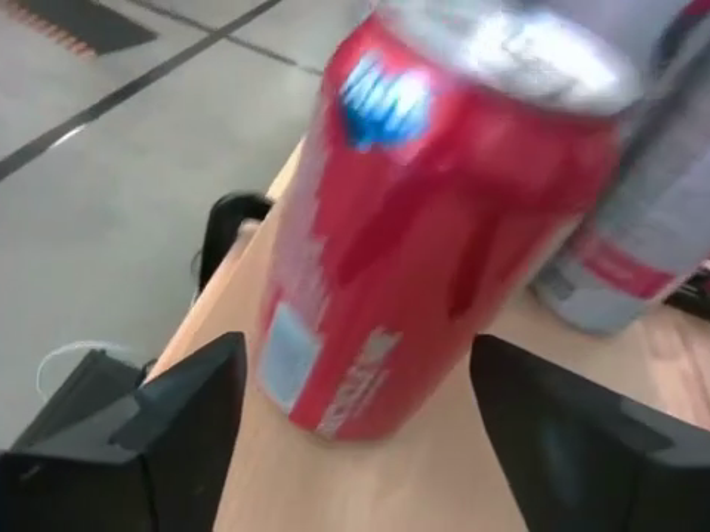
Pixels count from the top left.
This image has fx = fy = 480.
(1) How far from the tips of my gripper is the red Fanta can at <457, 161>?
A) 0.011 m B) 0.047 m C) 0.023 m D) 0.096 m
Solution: B
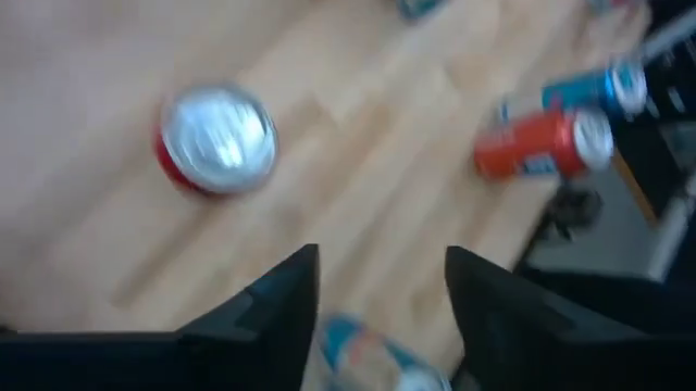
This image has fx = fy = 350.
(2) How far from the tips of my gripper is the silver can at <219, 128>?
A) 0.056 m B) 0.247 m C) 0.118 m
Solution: C
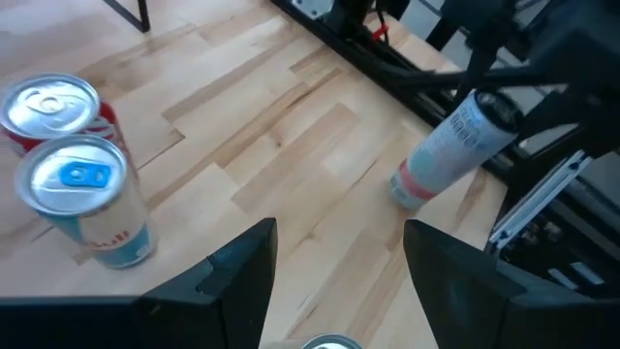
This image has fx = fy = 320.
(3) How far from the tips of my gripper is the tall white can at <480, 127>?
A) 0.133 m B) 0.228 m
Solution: B
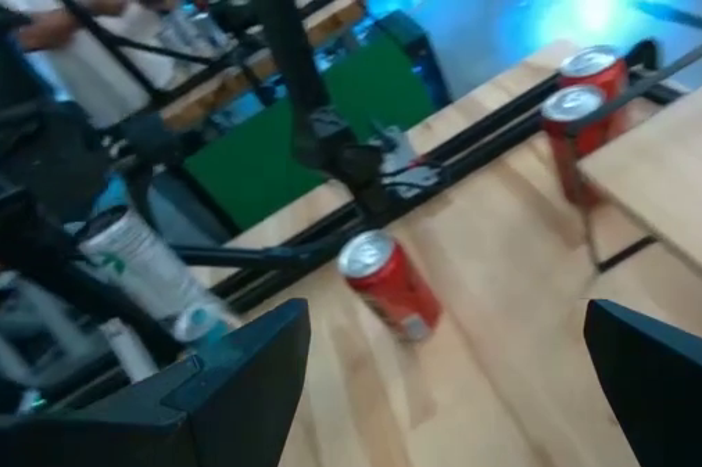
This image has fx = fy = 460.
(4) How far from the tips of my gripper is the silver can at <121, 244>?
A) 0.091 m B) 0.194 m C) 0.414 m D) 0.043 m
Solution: C
